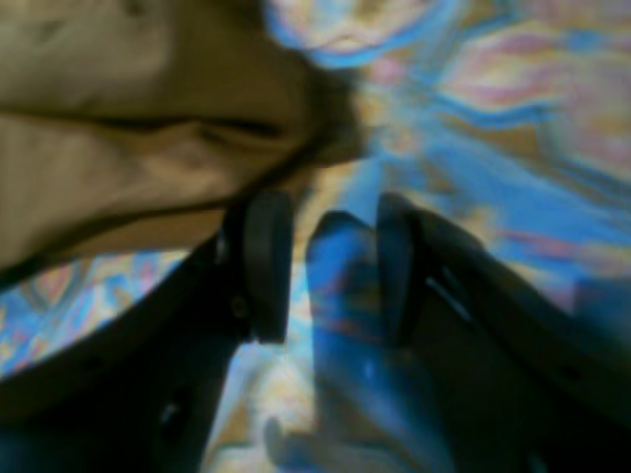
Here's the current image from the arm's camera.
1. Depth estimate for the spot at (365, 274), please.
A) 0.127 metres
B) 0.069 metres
A)
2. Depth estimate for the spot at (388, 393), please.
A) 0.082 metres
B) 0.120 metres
B)
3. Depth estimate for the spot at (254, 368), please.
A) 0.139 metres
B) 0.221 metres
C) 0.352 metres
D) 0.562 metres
A)
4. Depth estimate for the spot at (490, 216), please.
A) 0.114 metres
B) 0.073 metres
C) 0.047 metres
A)
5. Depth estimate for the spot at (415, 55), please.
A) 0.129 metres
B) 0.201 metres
A)
